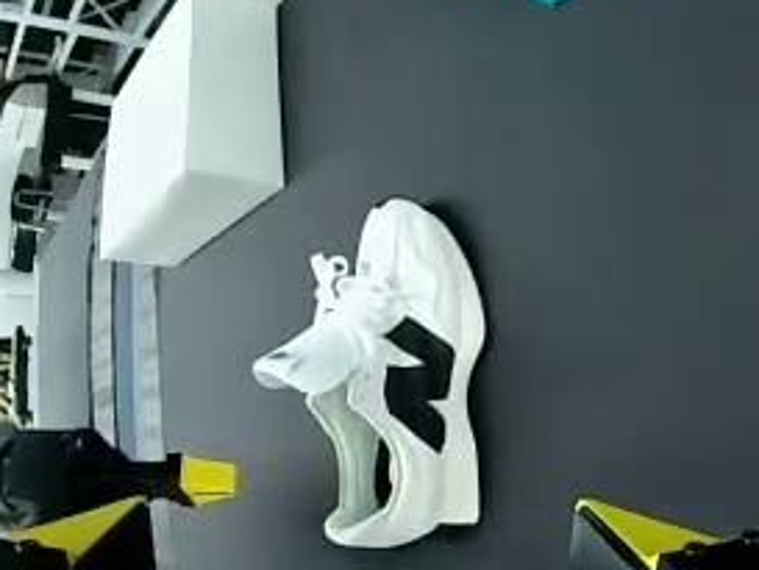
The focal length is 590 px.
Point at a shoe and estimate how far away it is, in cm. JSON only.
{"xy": [382, 365], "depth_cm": 43.8}
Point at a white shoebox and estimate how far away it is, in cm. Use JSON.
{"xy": [196, 154], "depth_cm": 64.8}
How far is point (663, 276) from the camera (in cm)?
35.5
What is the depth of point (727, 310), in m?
0.317
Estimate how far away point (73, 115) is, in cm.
344.2
